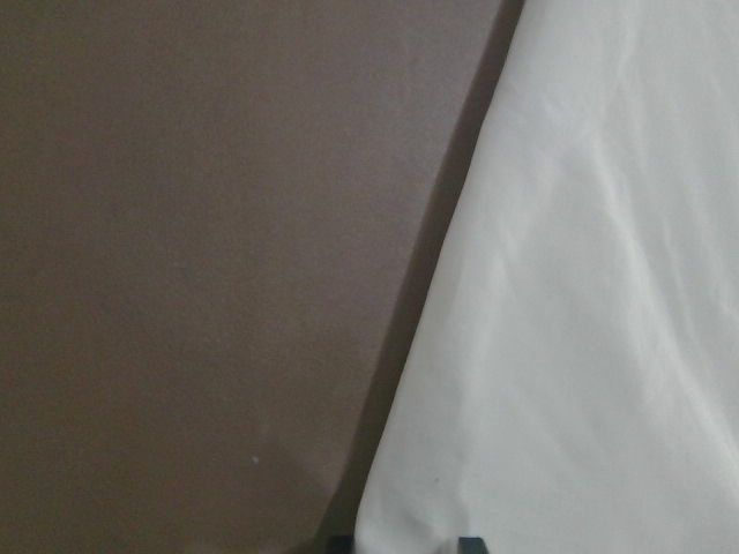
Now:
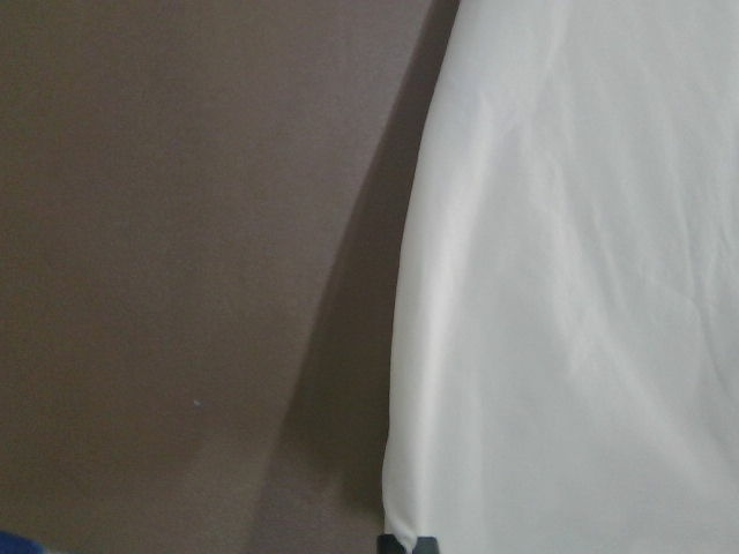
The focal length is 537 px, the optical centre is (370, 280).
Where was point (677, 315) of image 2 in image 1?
out of view
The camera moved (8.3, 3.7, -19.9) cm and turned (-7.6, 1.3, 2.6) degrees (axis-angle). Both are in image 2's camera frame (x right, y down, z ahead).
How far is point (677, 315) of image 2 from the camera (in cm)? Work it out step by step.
Same point in image 1: out of view, so can't triangulate
Estimated depth ≈ 25.6 cm
